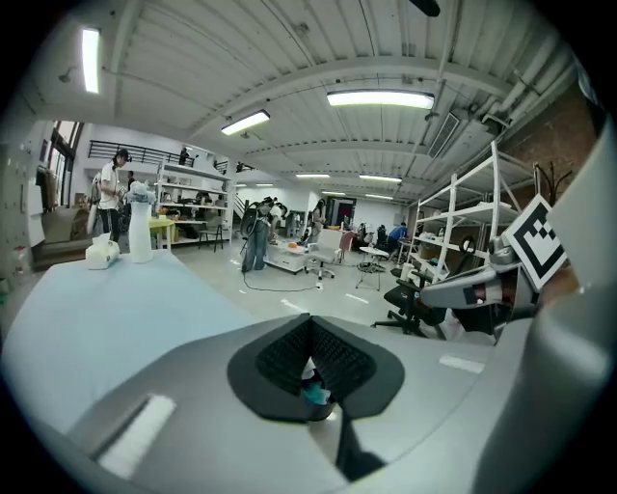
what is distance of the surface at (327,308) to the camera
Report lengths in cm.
Roughly 168.4 centimetres.
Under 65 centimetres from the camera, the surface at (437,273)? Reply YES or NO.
NO.
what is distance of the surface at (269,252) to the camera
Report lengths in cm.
Roughly 277.3 centimetres.
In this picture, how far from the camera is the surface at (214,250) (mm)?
Roughly 3027 millimetres.
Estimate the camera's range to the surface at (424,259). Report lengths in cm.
Roughly 260.8 centimetres.
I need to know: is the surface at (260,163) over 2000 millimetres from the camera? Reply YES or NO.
YES.
